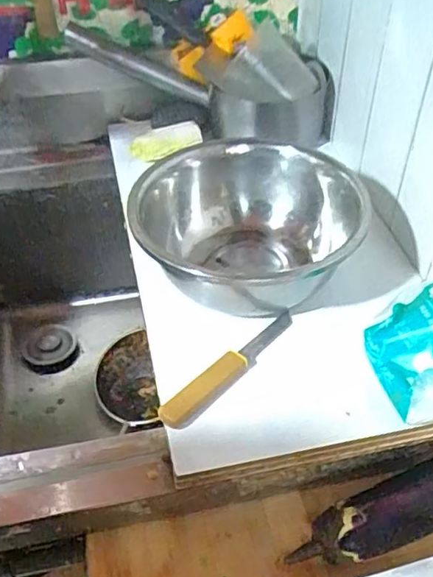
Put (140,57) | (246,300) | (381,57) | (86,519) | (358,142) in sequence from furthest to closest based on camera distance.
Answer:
(140,57) → (358,142) → (381,57) → (246,300) → (86,519)

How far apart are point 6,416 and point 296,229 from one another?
1.634ft

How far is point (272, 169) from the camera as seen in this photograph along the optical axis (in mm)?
665

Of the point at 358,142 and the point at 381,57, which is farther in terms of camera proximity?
the point at 358,142

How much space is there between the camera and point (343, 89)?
2.479 feet

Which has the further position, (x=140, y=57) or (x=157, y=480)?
(x=140, y=57)

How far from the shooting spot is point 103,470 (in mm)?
496

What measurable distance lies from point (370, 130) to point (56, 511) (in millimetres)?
549

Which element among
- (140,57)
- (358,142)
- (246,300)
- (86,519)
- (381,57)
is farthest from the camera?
(140,57)

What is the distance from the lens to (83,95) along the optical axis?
86.3 cm

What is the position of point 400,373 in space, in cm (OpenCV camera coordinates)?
(15.8, 7.3, 48.5)

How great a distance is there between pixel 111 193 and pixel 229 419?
0.484m

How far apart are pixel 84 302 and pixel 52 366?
0.133 meters

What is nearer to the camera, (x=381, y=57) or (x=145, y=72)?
(x=381, y=57)

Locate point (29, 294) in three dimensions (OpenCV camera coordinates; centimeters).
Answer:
(-31.0, 1.2, 96.9)

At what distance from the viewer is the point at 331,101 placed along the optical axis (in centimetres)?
78.7

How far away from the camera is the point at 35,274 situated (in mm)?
953

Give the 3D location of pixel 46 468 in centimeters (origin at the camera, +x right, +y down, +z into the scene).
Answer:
(-15.3, 16.2, 50.1)

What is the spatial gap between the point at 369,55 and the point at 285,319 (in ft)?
1.073

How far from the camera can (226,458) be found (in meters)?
0.465

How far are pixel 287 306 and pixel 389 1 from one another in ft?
1.061

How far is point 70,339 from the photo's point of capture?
91.4 cm

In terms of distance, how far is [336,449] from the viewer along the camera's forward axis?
48.2 cm
